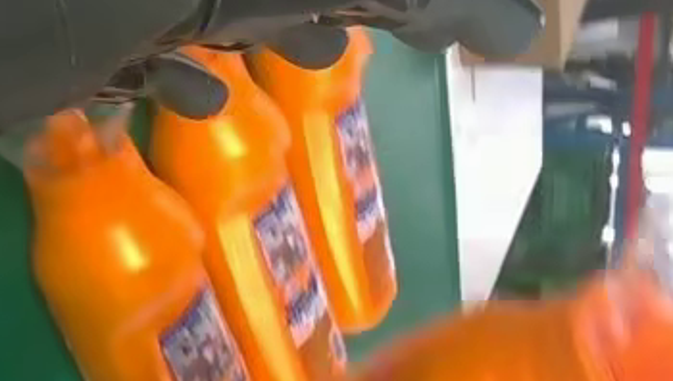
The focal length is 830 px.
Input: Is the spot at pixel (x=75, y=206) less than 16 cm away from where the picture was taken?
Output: no
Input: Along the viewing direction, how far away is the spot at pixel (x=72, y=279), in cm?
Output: 36.6
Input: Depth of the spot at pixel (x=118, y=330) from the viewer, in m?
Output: 0.376
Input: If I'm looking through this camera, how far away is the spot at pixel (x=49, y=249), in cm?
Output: 36.6
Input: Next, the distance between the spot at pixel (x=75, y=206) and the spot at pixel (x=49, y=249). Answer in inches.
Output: 0.9
